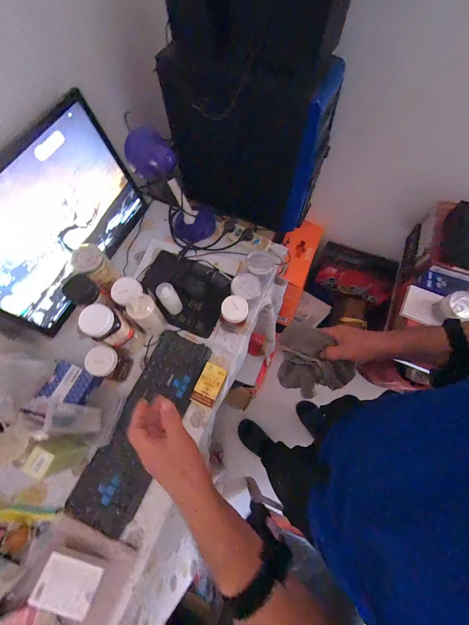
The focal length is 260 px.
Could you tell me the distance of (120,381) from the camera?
0.63m

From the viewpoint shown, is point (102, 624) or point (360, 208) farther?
point (360, 208)

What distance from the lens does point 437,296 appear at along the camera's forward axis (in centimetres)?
77.9

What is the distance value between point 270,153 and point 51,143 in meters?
0.56

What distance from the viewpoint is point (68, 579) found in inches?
18.61

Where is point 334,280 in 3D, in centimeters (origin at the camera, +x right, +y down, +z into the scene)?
(50.5, -16.1, 129.2)

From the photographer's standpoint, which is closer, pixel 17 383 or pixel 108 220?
pixel 17 383

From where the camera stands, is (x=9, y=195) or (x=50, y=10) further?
(x=50, y=10)

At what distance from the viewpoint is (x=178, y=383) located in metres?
0.63

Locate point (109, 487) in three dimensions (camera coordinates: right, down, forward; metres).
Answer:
(-0.272, 0.380, 0.554)

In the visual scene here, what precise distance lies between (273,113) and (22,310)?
76.6 cm

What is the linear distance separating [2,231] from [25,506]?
23.34 inches

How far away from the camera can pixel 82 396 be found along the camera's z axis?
0.61 metres

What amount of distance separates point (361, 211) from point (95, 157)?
40.88 inches

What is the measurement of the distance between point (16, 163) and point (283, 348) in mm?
685

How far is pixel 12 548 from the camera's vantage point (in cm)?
51.6

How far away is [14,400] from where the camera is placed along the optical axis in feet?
1.87

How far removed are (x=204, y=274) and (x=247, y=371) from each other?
2.037 feet

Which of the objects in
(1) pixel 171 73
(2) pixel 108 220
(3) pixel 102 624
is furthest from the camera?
(2) pixel 108 220

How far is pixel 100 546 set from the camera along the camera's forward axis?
51.2cm

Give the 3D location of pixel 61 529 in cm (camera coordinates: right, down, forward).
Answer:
(-35.5, 44.7, 52.5)

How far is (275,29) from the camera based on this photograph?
0.46m

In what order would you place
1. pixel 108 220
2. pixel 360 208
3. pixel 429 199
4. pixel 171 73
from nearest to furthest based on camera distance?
pixel 171 73 → pixel 108 220 → pixel 429 199 → pixel 360 208
